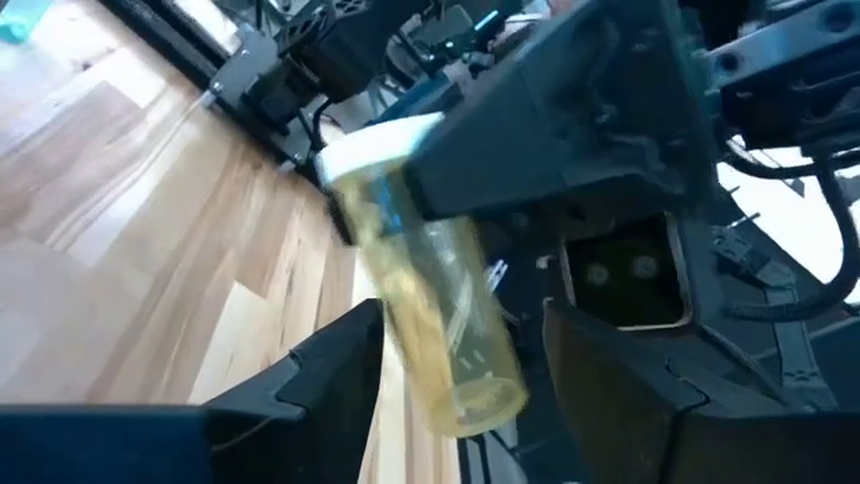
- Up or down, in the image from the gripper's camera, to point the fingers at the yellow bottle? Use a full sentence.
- In the wrist camera image, pointing straight at the yellow bottle requires the gripper to move up.
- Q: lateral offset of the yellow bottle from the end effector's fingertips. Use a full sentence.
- Taken left-right from the claw, the yellow bottle is located 0.013 m left.
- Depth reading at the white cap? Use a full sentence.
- Looking through the camera, the white cap is about 0.102 m away.
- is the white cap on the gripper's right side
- No.
